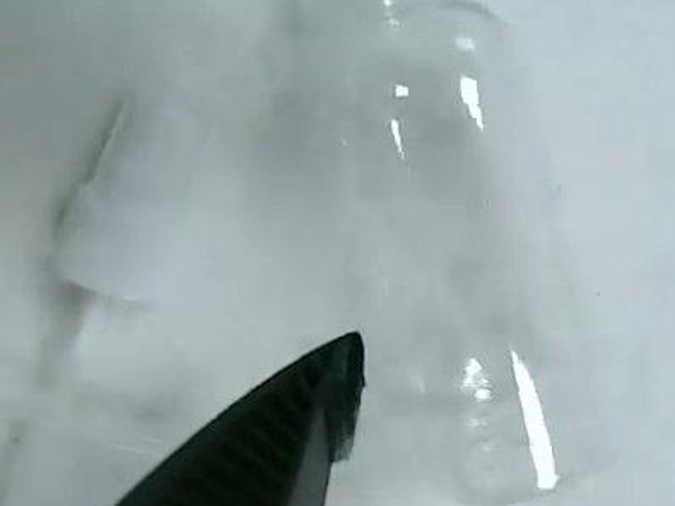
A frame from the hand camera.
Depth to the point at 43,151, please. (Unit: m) 0.176 meters
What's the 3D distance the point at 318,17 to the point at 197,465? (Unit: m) 0.109 meters
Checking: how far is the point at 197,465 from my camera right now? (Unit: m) 0.103 meters
